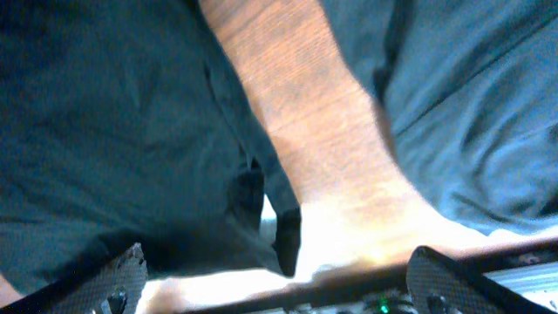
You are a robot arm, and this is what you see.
To get the dark cloth @ (452, 60) over to the black garment @ (140, 161), would it have to go right or left in the image?
Answer:
Left.
To bring the black garment @ (140, 161) over to the dark cloth @ (452, 60), does the robot need to move it down or up in the image?
Answer:
Up.
With respect to the camera, is the black garment @ (140, 161) moved farther or closer when it's brought to the dark cloth @ (452, 60)?
Answer:
Closer.
